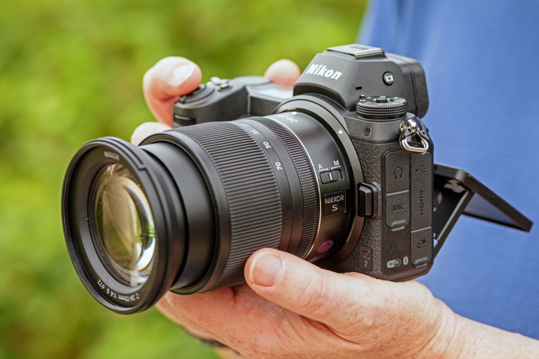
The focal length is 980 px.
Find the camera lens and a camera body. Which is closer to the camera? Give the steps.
Camera lens: pixel (204, 206), depth ≈ 43.5 cm
Camera body: pixel (361, 156), depth ≈ 47.9 cm
Compare the depths: 43.5 < 47.9
Closer to the camera: camera lens
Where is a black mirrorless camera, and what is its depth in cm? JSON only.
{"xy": [272, 183], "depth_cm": 45.6}
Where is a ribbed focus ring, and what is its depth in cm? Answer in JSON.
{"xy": [241, 193], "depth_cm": 44.3}
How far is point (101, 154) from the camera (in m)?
0.440
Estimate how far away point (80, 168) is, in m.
0.460
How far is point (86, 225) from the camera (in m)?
0.472
